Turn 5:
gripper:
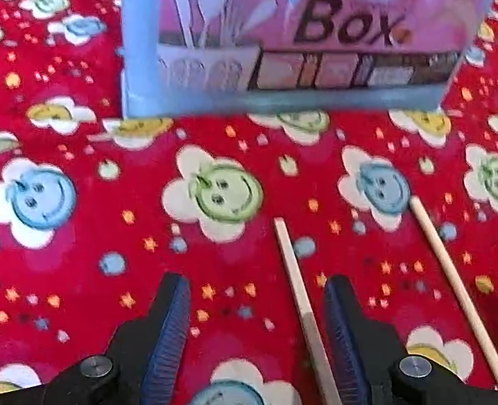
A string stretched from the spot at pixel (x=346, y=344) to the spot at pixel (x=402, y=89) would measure 16.7 cm.
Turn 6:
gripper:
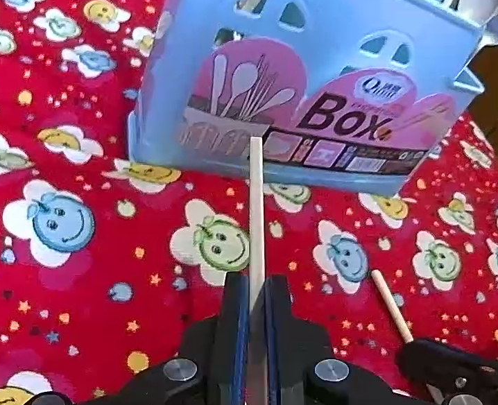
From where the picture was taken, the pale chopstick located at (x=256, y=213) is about 14.5 cm away.
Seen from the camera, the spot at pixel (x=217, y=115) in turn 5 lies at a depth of 19.8 cm.
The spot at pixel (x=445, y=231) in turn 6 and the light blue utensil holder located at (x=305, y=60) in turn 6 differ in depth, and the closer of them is the light blue utensil holder located at (x=305, y=60) in turn 6.
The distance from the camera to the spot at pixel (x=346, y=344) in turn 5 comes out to 9.0 cm.
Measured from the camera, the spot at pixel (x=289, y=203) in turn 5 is 17.4 cm away.
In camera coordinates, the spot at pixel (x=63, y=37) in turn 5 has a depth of 23.8 cm.
